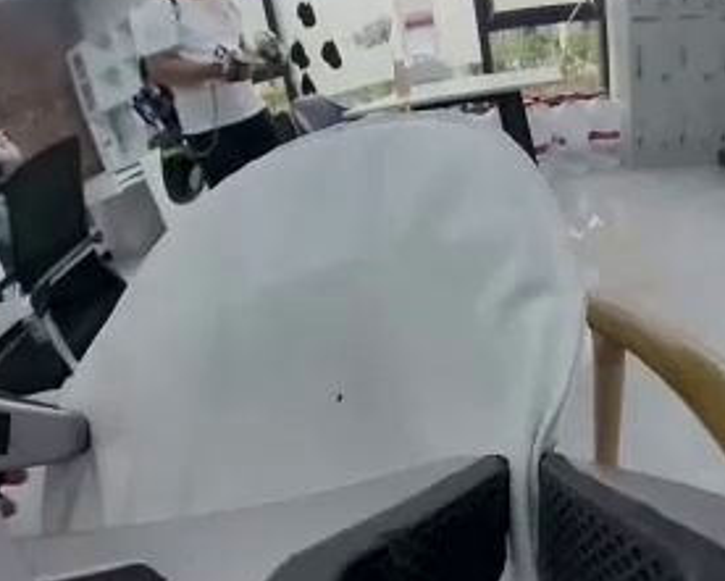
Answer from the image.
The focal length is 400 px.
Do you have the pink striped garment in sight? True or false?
false
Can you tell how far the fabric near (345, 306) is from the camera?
0.18 metres
